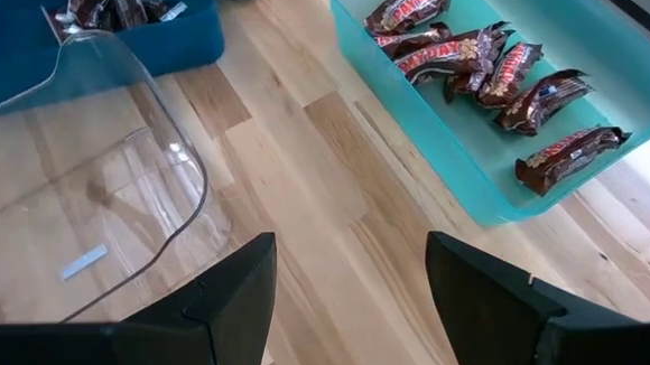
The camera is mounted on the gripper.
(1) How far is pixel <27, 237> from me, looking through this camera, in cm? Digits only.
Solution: 30.4
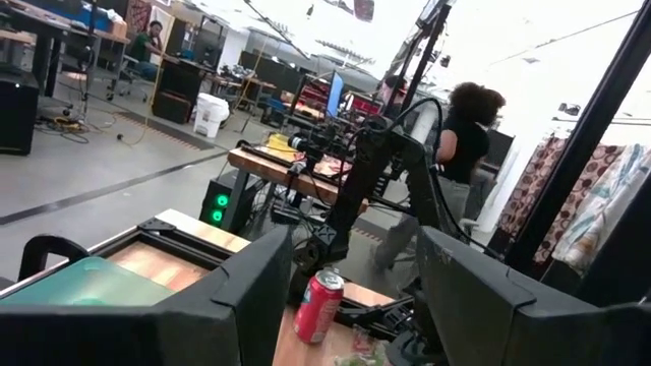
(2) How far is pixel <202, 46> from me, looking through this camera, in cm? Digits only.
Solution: 520.3
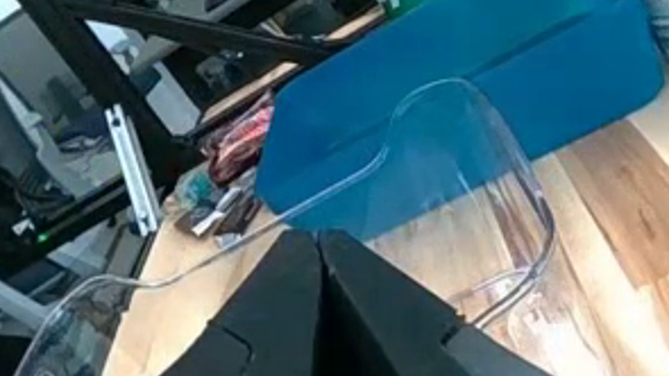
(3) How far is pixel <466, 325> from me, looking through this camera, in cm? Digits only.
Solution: 7.8
